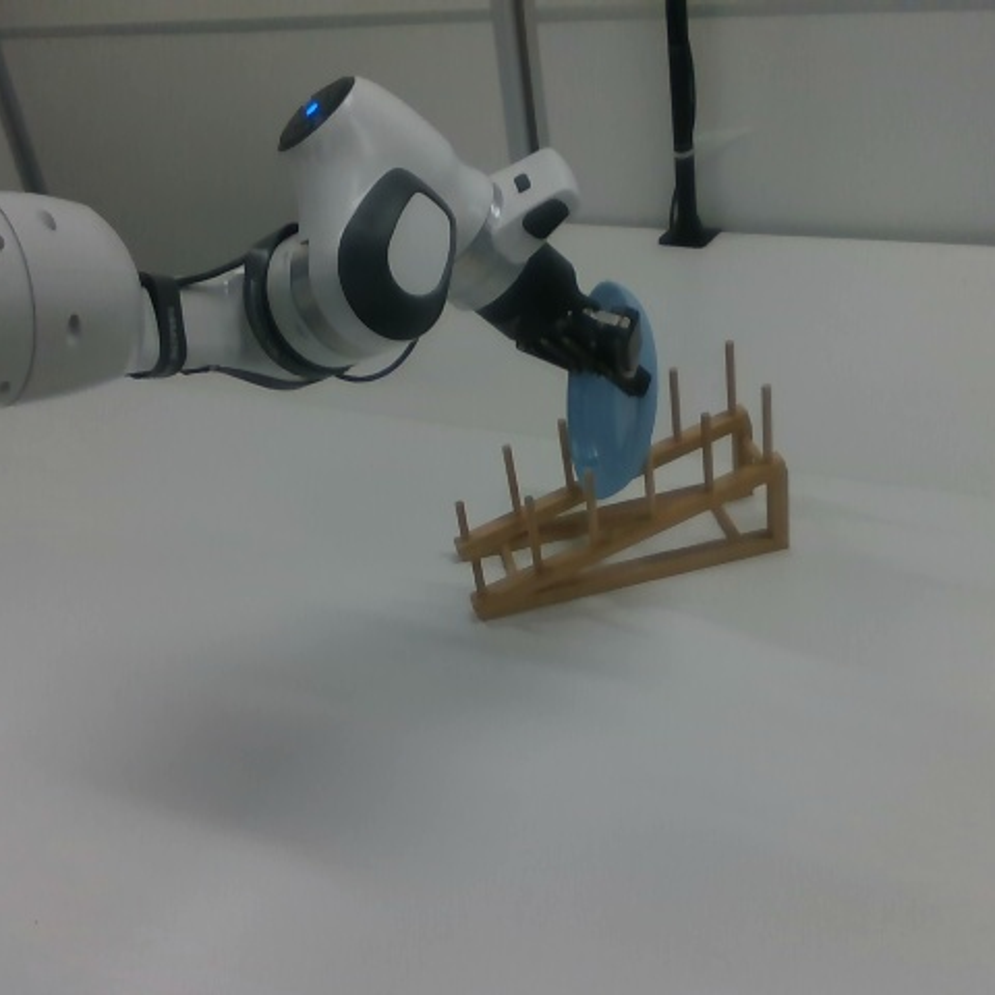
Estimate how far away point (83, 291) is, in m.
0.629
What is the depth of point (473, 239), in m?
0.870
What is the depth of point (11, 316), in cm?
60.4
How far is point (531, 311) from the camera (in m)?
0.924
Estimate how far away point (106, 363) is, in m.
0.660
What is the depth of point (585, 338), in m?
0.967
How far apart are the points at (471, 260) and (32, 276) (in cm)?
34.2
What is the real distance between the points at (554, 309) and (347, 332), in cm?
18.9
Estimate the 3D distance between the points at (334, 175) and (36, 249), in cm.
23.8
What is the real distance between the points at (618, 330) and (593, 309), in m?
0.026
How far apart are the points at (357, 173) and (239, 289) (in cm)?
11.7
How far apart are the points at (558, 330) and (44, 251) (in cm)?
44.5
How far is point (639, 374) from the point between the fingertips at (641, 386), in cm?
2.5
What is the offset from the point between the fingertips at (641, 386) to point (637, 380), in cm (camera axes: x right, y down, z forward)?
-0.6, -0.3, -2.4
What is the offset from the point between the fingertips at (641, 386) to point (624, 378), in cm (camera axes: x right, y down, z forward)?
-1.6, -0.5, -2.4
